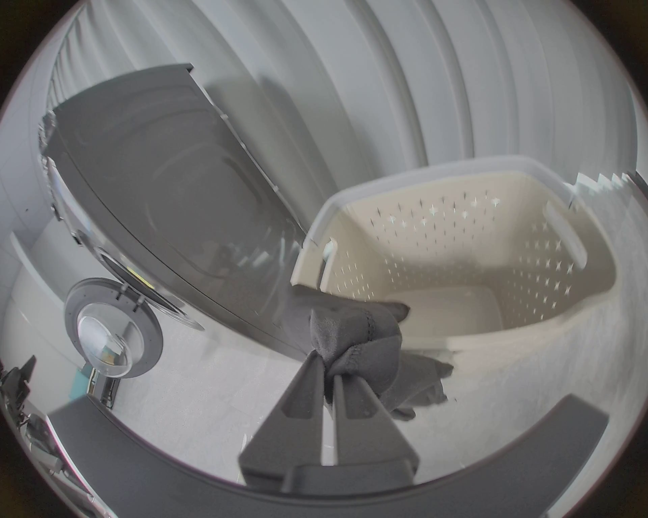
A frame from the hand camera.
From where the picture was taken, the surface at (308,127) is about 44.6 centimetres away.
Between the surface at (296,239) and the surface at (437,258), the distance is 40.9 centimetres.
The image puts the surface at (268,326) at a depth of 39.0 centimetres.
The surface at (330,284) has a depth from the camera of 29.3 centimetres.
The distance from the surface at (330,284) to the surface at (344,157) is 45.2 centimetres.
